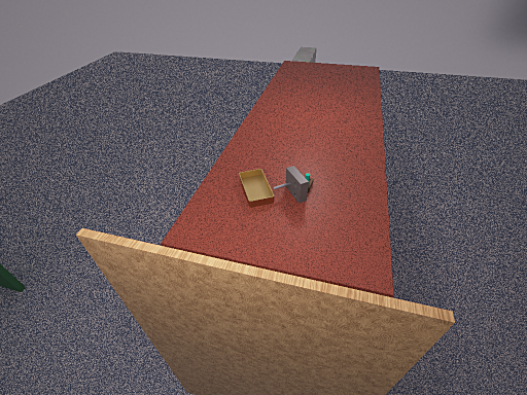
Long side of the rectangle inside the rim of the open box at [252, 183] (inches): 6.9
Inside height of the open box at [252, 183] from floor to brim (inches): 1.2
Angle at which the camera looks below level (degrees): 42
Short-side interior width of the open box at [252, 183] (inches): 3.6
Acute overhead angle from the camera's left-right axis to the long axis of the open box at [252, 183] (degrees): 74
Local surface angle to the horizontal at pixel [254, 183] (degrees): 0
